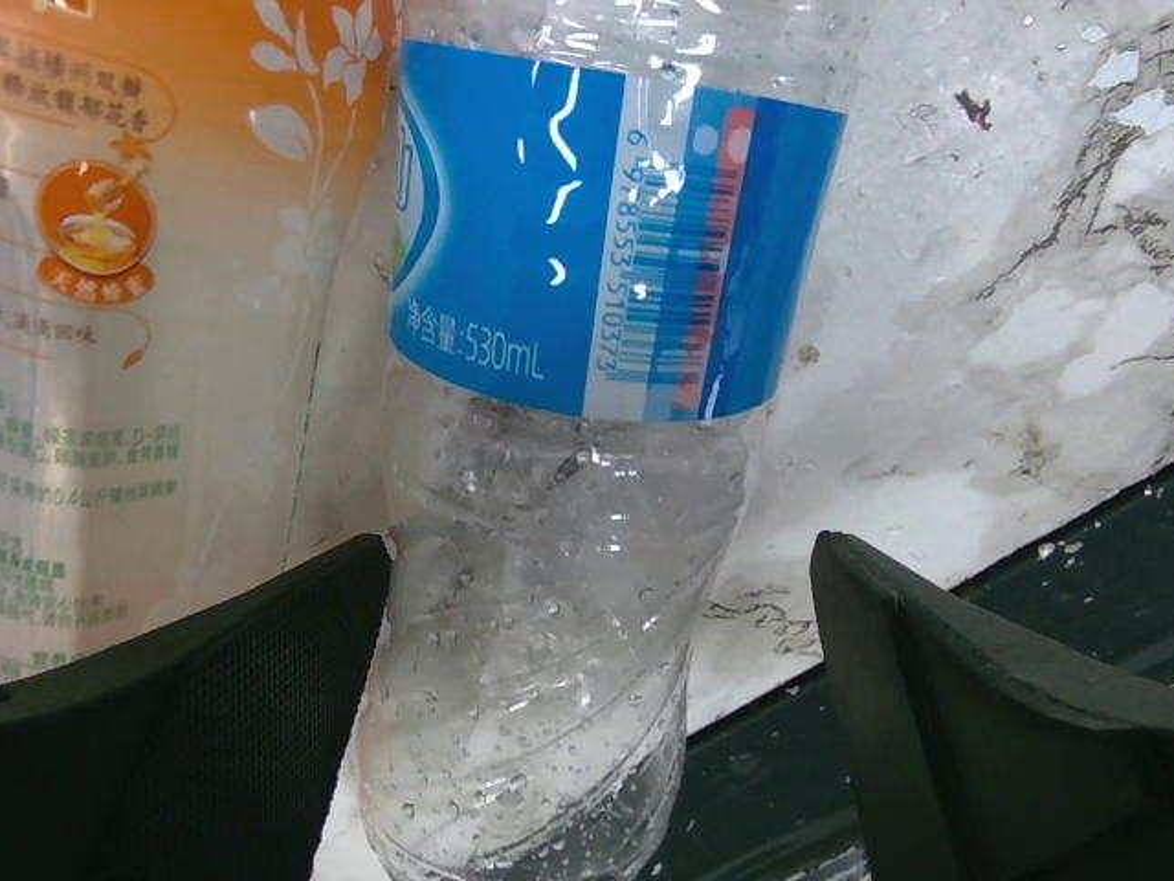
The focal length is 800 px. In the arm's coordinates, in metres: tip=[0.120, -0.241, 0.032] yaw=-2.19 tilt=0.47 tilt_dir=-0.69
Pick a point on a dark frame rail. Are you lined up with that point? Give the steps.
Dark frame rail: pixel (1136, 551)
Where the gripper would land: (597, 549)
Error right in the image ~ 0.127 m
Error up in the image ~ -0.019 m
Image right, in the arm's axes = (cos(yaw), sin(yaw)) = (cos(-2.19), sin(-2.19)) = (-0.580, -0.814)
Image up, in the arm's axes = (-sin(yaw), cos(yaw)) = (0.814, -0.580)
Move = error right * image right + error up * image up = 0.127 * (-0.580, -0.814) + (-0.019) * (0.814, -0.580) = (-0.089, -0.092) m
Target = tip + move = (0.120, -0.241) + (-0.089, -0.092) = (0.031, -0.333) m
Distance to move = sqrt((-0.089)**2 + (-0.092)**2) = 0.128 m
Lined up (within 0.02 m)? 0.128 >= 0.02, so no
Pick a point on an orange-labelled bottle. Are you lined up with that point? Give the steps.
Orange-labelled bottle: pixel (54, 276)
Where the gripper would land: (597, 549)
Error right in the image ~ -0.059 m
Error up in the image ~ 0.059 m
Image right, in the arm's axes = (cos(yaw), sin(yaw)) = (cos(-2.19), sin(-2.19)) = (-0.580, -0.814)
Image up, in the arm's axes = (-sin(yaw), cos(yaw)) = (0.814, -0.580)
Move = error right * image right + error up * image up = -0.059 * (-0.580, -0.814) + 0.059 * (0.814, -0.580) = (0.082, 0.014) m
Target = tip + move = (0.120, -0.241) + (0.082, 0.014) = (0.202, -0.227) m
Distance to move = sqrt(0.082**2 + 0.014**2) = 0.083 m
Lined up (within 0.02 m)? 0.083 >= 0.02, so no
